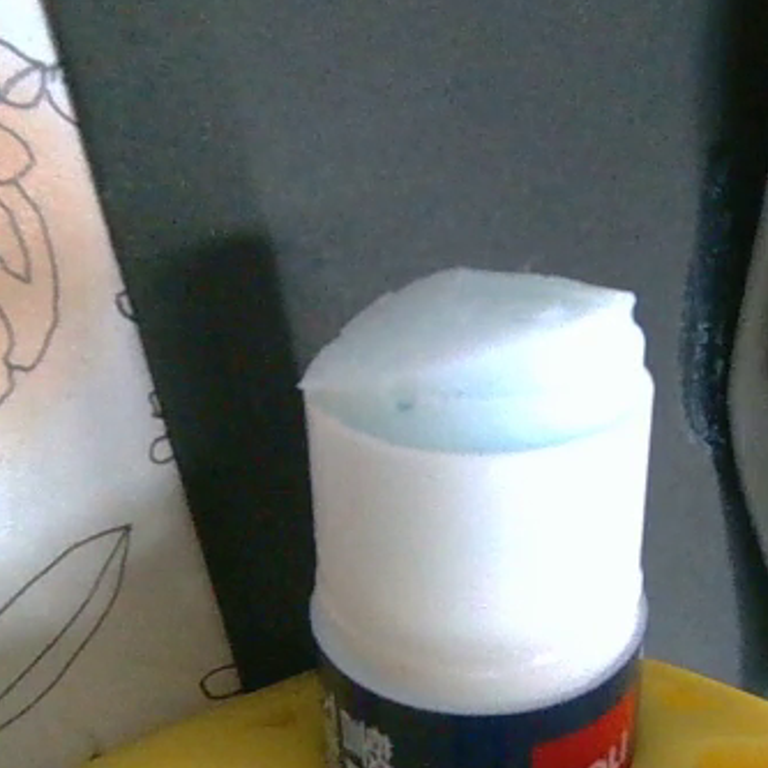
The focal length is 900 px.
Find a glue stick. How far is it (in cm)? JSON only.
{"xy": [478, 407], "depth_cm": 5.3}
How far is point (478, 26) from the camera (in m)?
0.093
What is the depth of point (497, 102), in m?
0.097
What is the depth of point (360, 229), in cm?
8.6
